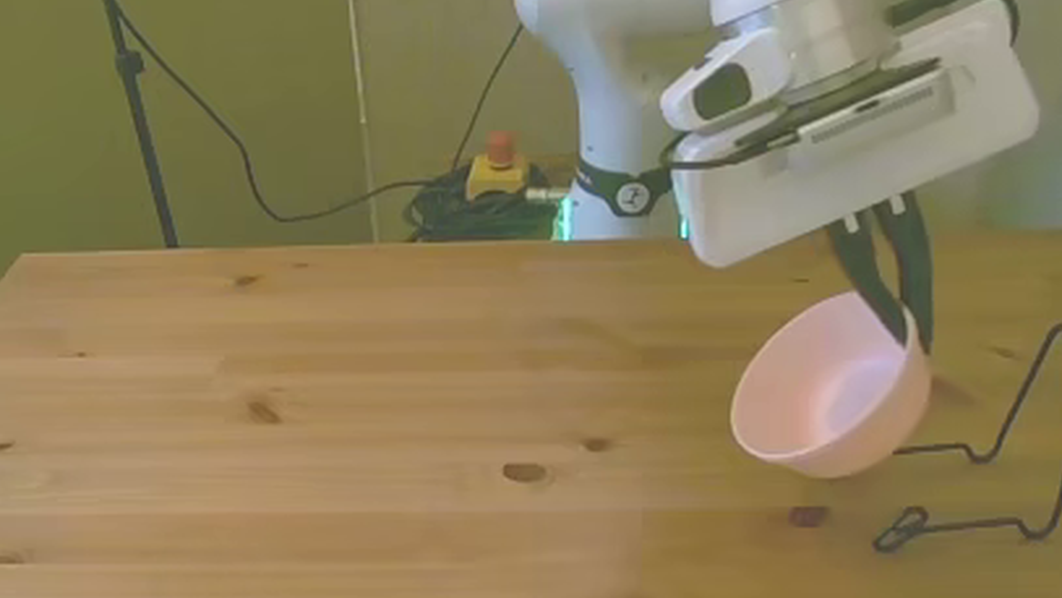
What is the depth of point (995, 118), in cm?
55.8
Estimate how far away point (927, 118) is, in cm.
56.1
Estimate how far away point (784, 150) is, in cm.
57.1
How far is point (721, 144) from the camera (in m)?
0.56
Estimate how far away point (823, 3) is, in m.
0.52
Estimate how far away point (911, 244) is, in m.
0.58
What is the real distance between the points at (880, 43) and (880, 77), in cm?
2.3
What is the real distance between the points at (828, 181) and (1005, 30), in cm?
11.8
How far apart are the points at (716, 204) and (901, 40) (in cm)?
13.2
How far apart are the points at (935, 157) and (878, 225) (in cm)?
4.7
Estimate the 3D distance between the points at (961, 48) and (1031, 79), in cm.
4.2
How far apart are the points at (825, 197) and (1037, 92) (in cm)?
12.1
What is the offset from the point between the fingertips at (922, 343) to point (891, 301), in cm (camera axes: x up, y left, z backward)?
2.4, 2.5, 1.6
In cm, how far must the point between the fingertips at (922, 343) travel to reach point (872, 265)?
6.2
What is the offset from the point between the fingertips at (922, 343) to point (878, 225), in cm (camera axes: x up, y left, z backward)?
6.7, 3.6, 2.7
